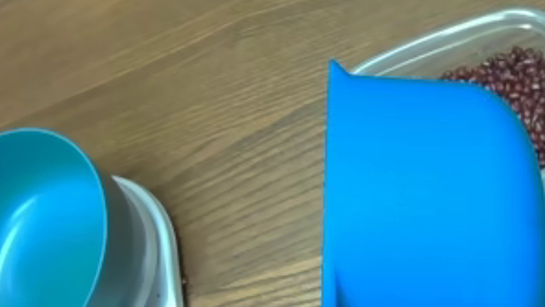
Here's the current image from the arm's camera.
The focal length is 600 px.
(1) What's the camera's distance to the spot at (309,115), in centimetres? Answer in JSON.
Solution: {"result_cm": 47.1}
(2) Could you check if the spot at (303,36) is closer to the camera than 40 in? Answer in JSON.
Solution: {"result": true}
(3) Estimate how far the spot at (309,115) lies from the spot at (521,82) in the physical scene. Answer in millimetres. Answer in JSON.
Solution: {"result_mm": 166}
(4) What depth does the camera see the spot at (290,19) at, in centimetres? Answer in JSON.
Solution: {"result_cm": 51.0}
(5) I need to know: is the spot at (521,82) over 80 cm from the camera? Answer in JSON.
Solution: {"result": false}
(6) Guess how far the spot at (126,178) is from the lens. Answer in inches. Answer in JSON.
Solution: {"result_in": 20.4}
